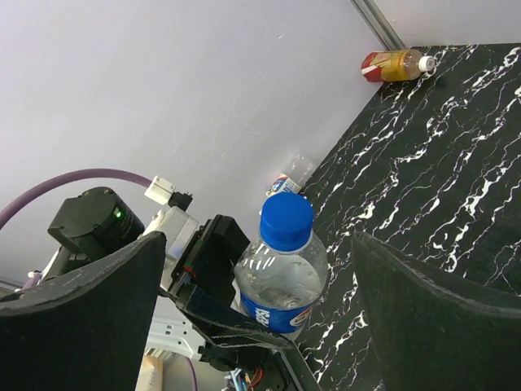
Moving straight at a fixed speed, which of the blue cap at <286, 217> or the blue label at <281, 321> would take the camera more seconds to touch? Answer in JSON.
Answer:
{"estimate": "the blue label"}
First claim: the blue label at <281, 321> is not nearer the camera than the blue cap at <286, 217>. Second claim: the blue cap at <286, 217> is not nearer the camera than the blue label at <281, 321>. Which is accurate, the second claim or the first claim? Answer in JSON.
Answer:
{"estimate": "the first claim"}
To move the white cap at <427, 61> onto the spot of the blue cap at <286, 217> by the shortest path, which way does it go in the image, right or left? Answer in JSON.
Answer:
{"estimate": "left"}
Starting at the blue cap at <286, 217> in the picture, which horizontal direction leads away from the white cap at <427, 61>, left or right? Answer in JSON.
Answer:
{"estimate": "left"}
